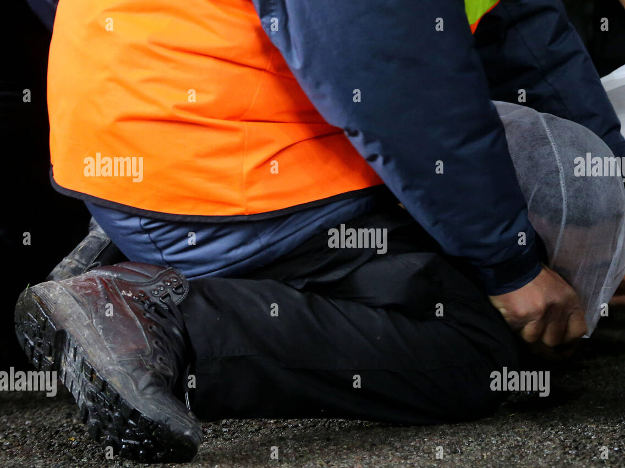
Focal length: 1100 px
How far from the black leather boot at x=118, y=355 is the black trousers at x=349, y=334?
0.29 m

